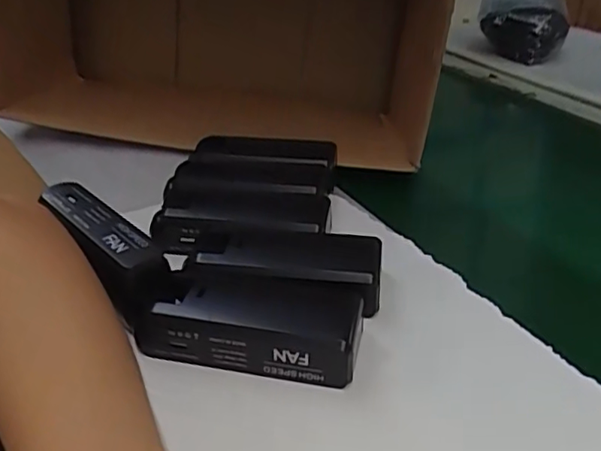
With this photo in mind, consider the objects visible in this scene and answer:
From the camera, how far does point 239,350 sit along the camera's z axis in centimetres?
27.7

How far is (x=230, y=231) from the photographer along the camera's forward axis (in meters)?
0.35

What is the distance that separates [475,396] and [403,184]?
84.0 cm

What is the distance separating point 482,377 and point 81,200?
0.24 metres

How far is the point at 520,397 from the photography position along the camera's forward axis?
25.1 centimetres

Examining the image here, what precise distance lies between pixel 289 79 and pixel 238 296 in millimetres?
298

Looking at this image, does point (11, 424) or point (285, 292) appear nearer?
point (11, 424)

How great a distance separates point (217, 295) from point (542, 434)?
0.521 ft

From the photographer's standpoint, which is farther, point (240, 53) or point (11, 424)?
point (240, 53)

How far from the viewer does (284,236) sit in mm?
348

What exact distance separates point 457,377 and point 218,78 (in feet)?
1.70

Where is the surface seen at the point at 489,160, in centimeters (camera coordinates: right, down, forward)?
(31.3, -10.8, 98.3)

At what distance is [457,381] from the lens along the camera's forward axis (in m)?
0.27

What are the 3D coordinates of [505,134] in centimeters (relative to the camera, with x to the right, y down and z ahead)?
(30.8, -13.7, 89.2)

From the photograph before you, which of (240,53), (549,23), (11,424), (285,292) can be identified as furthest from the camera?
(549,23)

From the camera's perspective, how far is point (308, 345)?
0.27m

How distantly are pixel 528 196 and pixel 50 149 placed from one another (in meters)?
0.78

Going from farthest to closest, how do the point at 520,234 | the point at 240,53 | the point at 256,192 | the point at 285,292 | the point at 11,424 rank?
the point at 520,234 > the point at 240,53 > the point at 256,192 > the point at 285,292 > the point at 11,424

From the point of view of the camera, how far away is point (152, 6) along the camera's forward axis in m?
0.71

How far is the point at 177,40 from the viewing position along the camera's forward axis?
2.323 ft

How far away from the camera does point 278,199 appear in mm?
380

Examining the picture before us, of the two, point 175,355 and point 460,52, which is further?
point 460,52

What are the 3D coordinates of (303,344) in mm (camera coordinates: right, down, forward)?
(1, 54, 269)
